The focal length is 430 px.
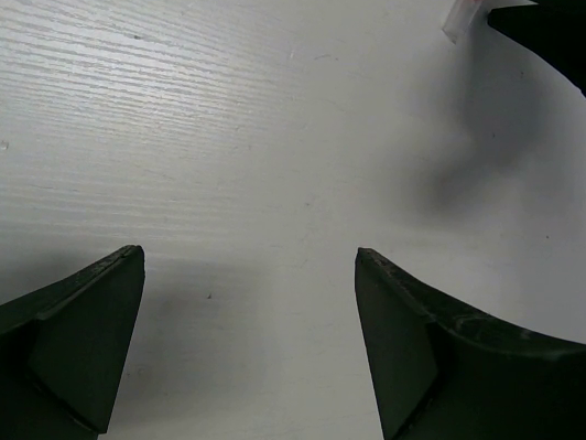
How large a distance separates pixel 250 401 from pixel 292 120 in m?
0.161

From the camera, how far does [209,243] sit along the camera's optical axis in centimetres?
22.3

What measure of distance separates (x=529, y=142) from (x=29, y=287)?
0.349 metres

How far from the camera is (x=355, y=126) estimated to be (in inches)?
10.19

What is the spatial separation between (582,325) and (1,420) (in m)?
0.472

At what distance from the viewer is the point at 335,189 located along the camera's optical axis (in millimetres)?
258

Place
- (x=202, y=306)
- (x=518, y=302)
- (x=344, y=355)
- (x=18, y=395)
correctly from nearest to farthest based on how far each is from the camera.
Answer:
(x=18, y=395), (x=202, y=306), (x=344, y=355), (x=518, y=302)

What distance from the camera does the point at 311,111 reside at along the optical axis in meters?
0.243

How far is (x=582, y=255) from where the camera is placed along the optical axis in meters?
0.400

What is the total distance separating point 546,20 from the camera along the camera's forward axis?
10.89 inches

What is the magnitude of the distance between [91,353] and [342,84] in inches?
7.85

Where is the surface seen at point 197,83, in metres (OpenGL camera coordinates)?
(-0.047, 0.067, -0.208)

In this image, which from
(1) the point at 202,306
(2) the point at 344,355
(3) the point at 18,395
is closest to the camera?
(3) the point at 18,395

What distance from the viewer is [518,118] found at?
33.2 cm

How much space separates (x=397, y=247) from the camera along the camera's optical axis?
288mm

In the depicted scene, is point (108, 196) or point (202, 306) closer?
point (108, 196)

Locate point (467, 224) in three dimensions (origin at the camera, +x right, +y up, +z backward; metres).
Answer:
(0.125, -0.003, -0.319)

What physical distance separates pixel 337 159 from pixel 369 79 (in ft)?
0.171

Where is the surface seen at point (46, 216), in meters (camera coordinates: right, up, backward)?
(-0.109, 0.001, -0.183)

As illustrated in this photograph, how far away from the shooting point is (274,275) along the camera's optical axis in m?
0.245

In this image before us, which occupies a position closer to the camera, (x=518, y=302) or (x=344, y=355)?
(x=344, y=355)

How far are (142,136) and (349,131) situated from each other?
0.394ft

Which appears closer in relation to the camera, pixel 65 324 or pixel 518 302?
pixel 65 324
